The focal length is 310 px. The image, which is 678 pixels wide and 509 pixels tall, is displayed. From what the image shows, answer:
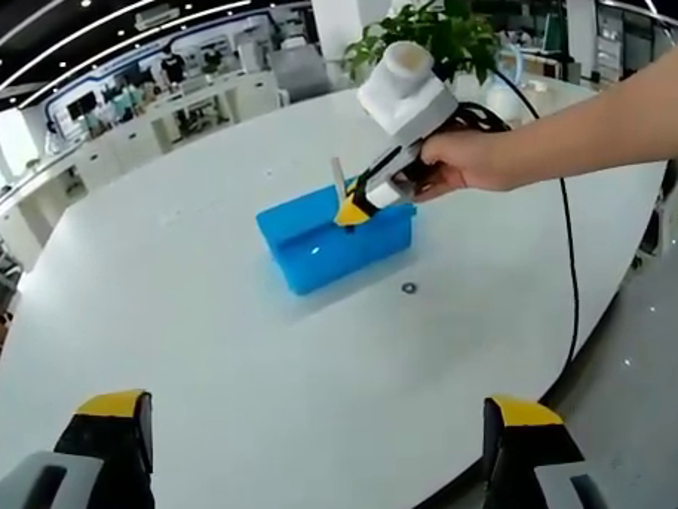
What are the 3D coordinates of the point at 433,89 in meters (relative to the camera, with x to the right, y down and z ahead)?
(0.079, -0.132, 0.220)

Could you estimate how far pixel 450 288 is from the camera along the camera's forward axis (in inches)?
12.85

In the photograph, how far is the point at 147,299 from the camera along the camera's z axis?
15.22 inches

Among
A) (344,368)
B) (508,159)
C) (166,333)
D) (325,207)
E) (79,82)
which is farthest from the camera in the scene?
(79,82)

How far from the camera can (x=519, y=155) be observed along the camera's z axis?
215 mm

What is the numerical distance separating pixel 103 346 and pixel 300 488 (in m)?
0.323

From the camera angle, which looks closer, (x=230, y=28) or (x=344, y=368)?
(x=344, y=368)

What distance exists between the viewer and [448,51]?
1.883 feet

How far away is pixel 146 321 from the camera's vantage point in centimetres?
35.3

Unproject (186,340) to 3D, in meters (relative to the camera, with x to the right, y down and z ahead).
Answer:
(-0.175, 0.101, 0.322)

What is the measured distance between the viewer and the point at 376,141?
0.666m

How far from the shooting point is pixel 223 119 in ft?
12.028

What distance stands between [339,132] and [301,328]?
0.579 metres

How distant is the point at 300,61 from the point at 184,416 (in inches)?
102.74

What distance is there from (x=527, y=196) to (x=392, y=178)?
292 mm

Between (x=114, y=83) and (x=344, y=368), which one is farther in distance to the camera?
(x=114, y=83)

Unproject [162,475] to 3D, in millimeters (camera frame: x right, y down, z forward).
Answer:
(-157, 205, 199)

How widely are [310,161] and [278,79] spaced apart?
6.613ft

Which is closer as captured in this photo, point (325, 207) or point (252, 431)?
point (252, 431)

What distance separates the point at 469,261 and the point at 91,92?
5139 millimetres

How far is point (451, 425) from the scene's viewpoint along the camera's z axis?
0.709 feet

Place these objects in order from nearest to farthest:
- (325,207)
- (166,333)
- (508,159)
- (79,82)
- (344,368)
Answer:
(508,159), (344,368), (166,333), (325,207), (79,82)

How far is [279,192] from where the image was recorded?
0.553 metres
